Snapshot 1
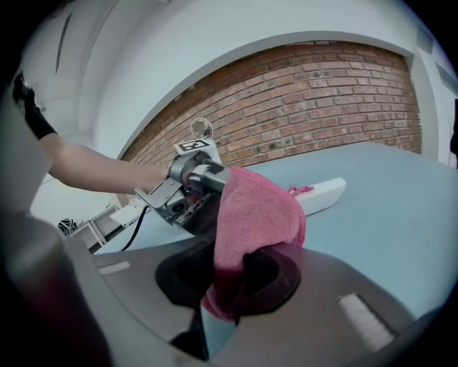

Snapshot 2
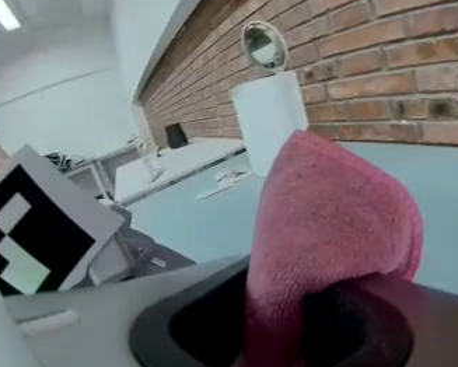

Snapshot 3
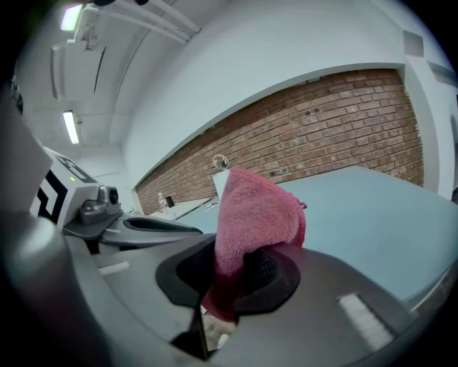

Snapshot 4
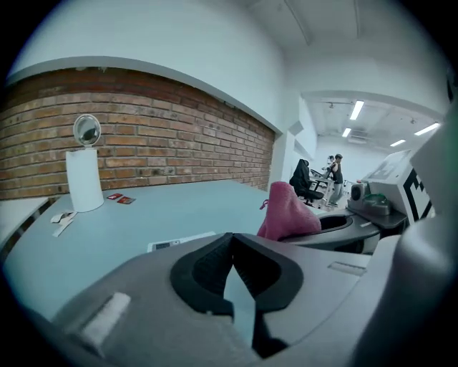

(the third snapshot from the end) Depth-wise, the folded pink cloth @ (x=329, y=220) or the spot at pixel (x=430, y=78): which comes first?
The folded pink cloth @ (x=329, y=220)
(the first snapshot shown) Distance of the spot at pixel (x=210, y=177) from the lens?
14.3 cm
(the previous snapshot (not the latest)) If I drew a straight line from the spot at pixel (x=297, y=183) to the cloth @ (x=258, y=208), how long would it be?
67.5 cm
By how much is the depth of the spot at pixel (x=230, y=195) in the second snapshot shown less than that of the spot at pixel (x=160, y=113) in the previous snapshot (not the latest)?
70.1 cm
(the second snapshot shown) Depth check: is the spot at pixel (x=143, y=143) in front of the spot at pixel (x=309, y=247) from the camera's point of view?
No
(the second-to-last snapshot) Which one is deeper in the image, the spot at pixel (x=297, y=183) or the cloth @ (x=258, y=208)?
The spot at pixel (x=297, y=183)
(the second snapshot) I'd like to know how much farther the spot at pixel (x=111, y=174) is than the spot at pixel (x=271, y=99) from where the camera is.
307.2 cm
